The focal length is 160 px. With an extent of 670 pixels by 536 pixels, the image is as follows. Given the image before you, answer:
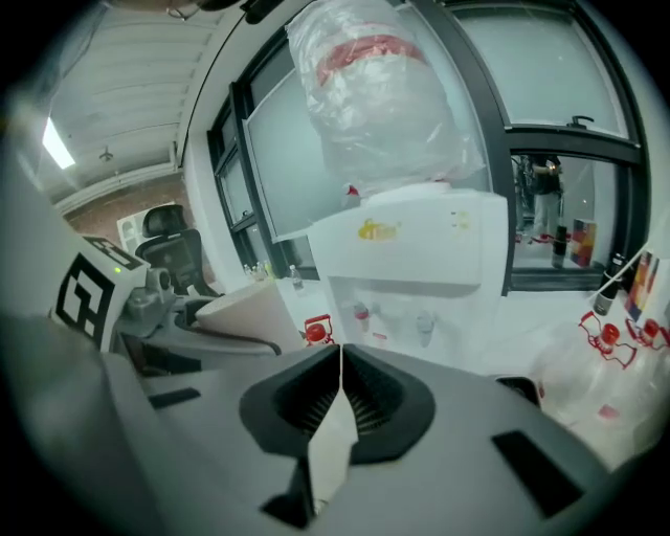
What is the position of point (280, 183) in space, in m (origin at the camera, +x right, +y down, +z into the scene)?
(-0.468, -0.665, 1.118)

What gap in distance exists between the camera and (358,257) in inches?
9.07

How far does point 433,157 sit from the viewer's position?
7.21 inches

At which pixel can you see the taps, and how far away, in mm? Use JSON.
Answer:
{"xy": [362, 311], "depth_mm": 262}

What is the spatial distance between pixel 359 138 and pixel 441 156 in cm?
12.5

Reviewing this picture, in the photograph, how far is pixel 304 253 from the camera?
1.410 m

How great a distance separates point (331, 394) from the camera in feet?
0.293

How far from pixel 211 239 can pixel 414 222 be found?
2.290 meters

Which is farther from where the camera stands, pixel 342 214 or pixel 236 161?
pixel 236 161

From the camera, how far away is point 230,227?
1.825 metres

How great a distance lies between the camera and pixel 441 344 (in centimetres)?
24.1

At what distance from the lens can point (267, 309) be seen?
0.123 m

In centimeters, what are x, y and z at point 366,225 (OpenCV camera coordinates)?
(3.6, -5.6, 20.2)

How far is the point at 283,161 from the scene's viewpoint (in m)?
1.010

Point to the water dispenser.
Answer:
[419,258]

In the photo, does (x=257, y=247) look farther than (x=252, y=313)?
Yes

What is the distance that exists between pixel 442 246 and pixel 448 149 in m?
0.162

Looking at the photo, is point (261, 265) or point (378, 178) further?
point (261, 265)

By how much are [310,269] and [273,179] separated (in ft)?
2.711
